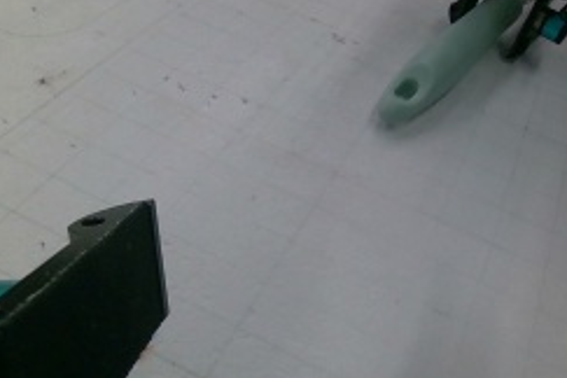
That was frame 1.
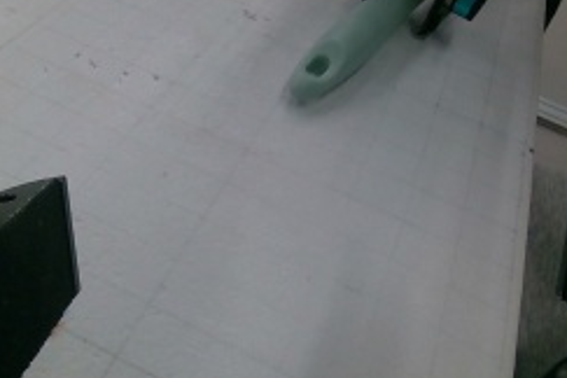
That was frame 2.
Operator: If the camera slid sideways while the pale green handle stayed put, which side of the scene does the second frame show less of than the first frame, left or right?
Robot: Left
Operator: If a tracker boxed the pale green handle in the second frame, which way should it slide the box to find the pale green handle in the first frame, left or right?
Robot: Right
